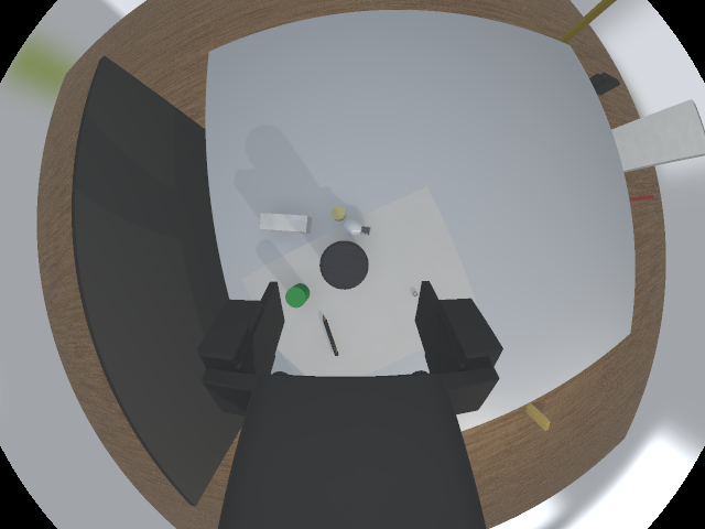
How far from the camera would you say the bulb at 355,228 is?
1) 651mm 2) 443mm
2) 443mm

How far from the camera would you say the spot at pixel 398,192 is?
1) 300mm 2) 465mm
2) 465mm

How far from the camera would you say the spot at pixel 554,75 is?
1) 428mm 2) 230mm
1) 428mm

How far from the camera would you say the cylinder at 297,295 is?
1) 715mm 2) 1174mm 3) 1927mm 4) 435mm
4) 435mm

